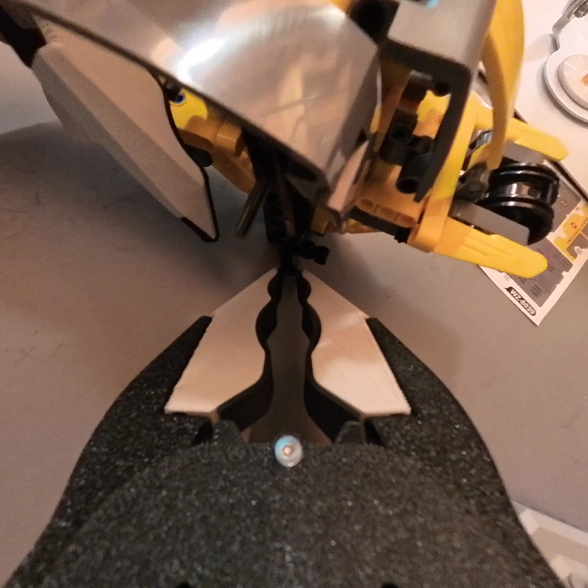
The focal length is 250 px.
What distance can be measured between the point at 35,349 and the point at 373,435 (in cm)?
16.6

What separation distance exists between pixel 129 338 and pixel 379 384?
0.131 m

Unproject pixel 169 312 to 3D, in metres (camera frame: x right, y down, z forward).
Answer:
(-0.071, 0.011, 0.141)

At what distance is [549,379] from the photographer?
0.166 metres

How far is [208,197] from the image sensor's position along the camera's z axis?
3.67 inches

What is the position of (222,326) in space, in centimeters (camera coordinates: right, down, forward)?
(-2.6, 1.2, 9.1)

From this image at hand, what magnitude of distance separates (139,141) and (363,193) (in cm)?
7.2

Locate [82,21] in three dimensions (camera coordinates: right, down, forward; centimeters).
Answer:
(-2.6, -3.4, 3.1)

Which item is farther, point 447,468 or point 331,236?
point 331,236

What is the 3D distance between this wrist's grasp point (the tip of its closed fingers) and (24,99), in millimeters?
202

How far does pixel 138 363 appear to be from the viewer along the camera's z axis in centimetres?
13.3

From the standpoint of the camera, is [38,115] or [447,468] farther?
[38,115]

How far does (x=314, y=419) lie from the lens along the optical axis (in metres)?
0.082

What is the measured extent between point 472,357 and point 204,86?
19.4 centimetres

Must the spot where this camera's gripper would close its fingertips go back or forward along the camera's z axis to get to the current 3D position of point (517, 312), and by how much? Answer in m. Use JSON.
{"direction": "forward", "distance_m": 0.021}

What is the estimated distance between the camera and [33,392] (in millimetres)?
123

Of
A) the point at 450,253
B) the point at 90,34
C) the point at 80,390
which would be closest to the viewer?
the point at 90,34

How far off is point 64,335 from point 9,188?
0.094 metres

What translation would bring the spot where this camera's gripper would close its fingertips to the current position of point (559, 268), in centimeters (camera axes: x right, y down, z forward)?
(20.2, -0.5, 3.5)

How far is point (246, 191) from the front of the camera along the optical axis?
0.129 meters

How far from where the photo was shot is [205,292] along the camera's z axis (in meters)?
0.146

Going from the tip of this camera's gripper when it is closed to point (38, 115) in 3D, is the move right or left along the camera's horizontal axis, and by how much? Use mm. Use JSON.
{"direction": "left", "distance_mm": 160}

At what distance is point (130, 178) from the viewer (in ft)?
0.507

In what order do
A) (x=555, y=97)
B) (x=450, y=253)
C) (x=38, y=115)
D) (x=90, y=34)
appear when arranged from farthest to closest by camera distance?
1. (x=555, y=97)
2. (x=38, y=115)
3. (x=450, y=253)
4. (x=90, y=34)

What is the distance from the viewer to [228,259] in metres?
0.153

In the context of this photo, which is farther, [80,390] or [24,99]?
[24,99]
